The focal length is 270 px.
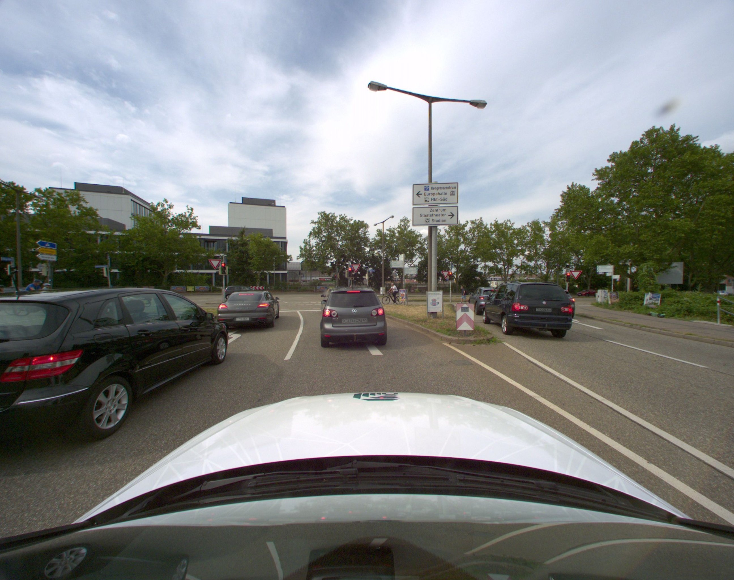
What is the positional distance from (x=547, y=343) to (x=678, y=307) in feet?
41.9

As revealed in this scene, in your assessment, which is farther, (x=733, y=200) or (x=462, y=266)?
(x=462, y=266)

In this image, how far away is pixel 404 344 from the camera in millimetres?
7195

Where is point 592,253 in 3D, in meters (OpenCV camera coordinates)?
(27.33, -4.29, 34.03)

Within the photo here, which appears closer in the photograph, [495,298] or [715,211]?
[495,298]

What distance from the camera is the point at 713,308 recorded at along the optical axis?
544 inches

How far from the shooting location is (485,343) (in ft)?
23.8

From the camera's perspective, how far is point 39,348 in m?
2.42

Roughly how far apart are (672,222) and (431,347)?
131ft

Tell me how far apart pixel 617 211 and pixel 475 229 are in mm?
20054

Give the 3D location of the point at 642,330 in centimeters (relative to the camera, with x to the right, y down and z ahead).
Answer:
(1062, 165, 1078)

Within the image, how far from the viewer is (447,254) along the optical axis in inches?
2006

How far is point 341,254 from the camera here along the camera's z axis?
142 feet

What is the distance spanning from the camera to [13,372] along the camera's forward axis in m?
2.45

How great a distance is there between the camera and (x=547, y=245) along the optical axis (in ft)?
201

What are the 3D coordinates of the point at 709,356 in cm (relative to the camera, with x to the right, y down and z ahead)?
(784, 157, 639)

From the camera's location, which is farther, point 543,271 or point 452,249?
point 543,271

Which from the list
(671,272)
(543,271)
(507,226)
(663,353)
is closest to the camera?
(663,353)

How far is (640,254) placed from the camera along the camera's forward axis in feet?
115

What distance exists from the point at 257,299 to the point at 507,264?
182ft

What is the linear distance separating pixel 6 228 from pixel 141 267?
473 inches

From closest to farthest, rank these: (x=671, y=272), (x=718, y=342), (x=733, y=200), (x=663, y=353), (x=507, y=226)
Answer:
(x=663, y=353) < (x=718, y=342) < (x=733, y=200) < (x=671, y=272) < (x=507, y=226)

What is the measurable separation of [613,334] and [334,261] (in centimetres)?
4128
